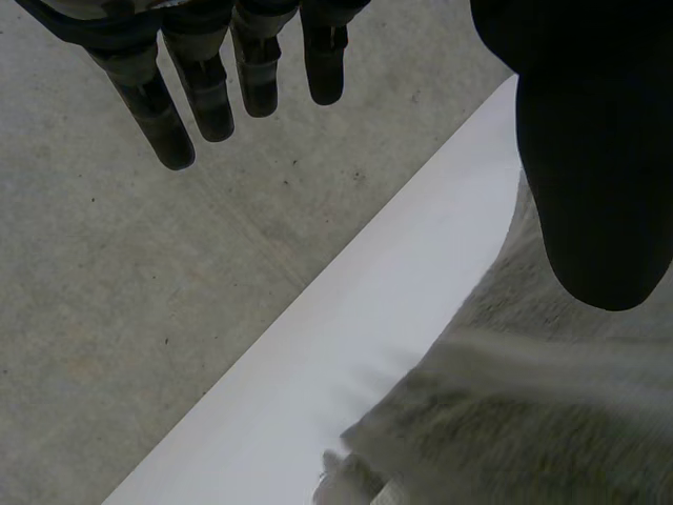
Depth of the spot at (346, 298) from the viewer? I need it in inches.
The spot at (346, 298) sits about 20.7 inches away.

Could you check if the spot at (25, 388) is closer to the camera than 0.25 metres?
No

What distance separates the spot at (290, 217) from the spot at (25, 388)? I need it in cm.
Estimated: 44.4 centimetres.

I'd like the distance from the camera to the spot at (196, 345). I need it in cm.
About 63.5 centimetres.

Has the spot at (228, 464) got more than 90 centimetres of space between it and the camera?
No

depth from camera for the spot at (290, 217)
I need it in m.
The spot at (290, 217) sits about 0.699 metres away.

